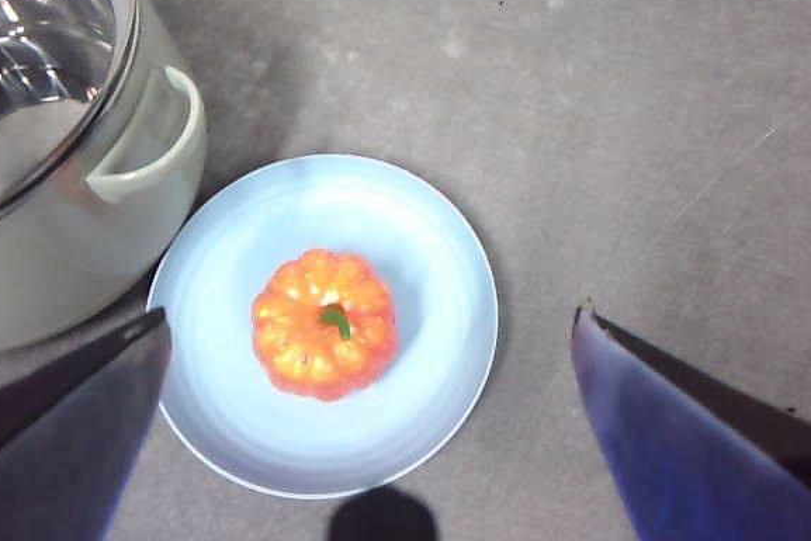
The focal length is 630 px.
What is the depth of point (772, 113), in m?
0.435
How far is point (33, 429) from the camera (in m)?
0.084
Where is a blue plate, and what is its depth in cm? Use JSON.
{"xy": [281, 443], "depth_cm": 35.0}
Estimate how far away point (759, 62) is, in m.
0.454
